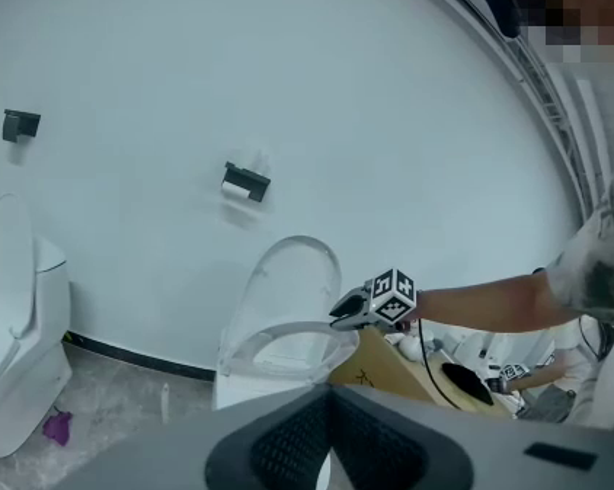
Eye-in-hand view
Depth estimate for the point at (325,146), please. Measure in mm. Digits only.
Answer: 915
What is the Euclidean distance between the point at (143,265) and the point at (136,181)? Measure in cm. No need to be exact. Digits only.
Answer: 36
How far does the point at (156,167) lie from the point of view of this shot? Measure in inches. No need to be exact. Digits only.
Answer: 31
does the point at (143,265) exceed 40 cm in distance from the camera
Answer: Yes.
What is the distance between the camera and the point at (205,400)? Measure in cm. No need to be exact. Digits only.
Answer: 98
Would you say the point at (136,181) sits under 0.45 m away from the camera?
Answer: No.
